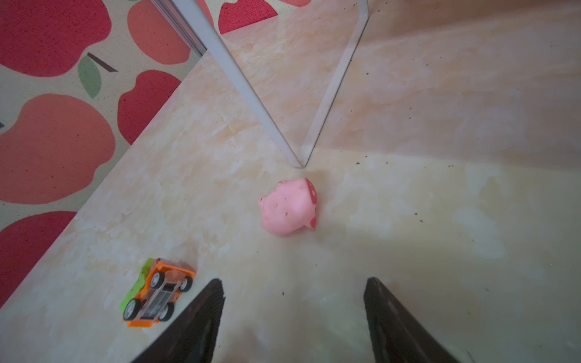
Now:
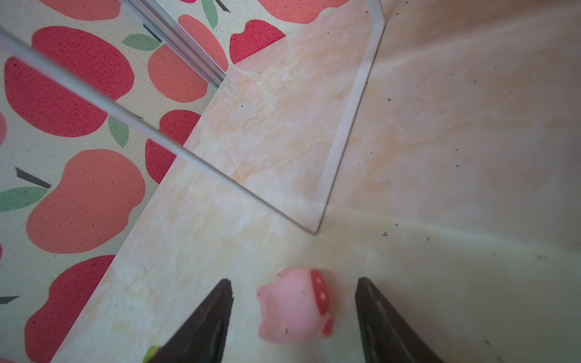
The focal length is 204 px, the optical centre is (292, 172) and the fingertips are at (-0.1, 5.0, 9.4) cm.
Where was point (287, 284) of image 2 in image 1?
[287, 186]
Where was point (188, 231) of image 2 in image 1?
[174, 179]
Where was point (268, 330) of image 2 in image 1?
[270, 220]
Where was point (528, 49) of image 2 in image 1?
[462, 46]
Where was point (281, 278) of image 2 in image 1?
[281, 184]
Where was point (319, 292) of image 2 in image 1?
[311, 189]
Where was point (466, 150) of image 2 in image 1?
[416, 108]
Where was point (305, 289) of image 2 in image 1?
[302, 185]
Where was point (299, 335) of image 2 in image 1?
[296, 218]
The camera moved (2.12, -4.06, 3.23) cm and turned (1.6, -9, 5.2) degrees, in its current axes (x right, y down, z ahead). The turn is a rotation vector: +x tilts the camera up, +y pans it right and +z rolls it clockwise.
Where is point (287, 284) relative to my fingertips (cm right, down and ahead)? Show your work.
Match in image 1: (287, 186)
Lens distortion: small
With the camera's turn undone = (287, 186) rotated by (-1.6, 9, -5.2) degrees = (321, 191)
Disparity in y = 191 - 284 = -93 px
Pixels from centre = 191 - 172 = 19 px
Depth = (focal length · move down - pixels from centre · move ahead) / disparity = (204 · (-4.06) - 19 · 3.23) / (-93) = (-828.24 - 61.37) / (-93) = -889.61 / (-93) = 9.6 cm
Right of the camera ≈ -0.2 cm
Down from the camera ≈ 4.9 cm
Offset = (right, down, depth) - fingertips = (-0.2, 4.9, 9.6) - (-0.1, 5.0, 9.4) = (-0.1, -0.1, 0.2) cm
Between the fingers? yes
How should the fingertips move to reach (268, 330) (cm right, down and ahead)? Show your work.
Match in image 1: (270, 220)
Lens distortion: small
With the camera's turn undone = (270, 220) rotated by (-1.6, 9, -5.2) degrees = (307, 226)
Disparity in y = 226 - 330 = -104 px
Pixels from centre = 226 - 172 = 54 px
Depth = (focal length · move down - pixels from centre · move ahead) / disparity = (204 · (-4.06) - 54 · 3.23) / (-104) = (-828.24 - 174.42) / (-104) = -1002.66 / (-104) = 9.6 cm
Right of the camera ≈ -1.1 cm
Down from the camera ≈ 7.0 cm
Offset = (right, down, depth) - fingertips = (-1.1, 7.0, 9.6) - (-0.1, 5.0, 9.4) = (-1.0, 2.0, 0.2) cm
Between the fingers? no
